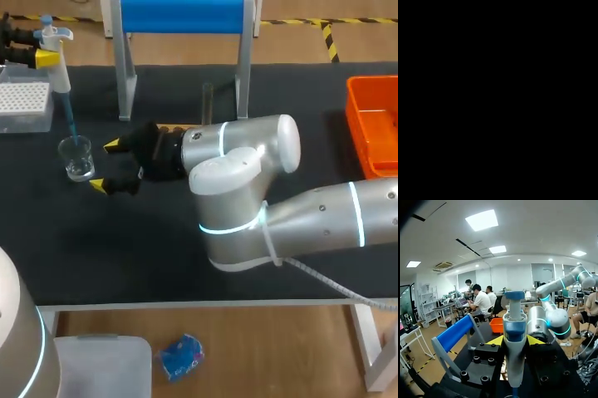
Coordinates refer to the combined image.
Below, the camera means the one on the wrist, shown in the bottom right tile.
what depth is the pipette @ 514,324 at
Measure in m. Leave out the unit.
Answer: 0.08
Along the camera's depth axis, how much farther is the point at 549,278 than the point at 562,257? Measure in m. Leave out the unit.
Answer: 1.79
How far into the scene is the point at 533,261, counting from the camera? Measure in m. Leave out the unit.
Answer: 4.52
What's the range from the camera to the point at 492,258? Measure in m. Leave out the unit.
Answer: 3.84
What distance separates the point at 507,301 from the camera? Measure in m. Leave out the unit.
Answer: 4.35
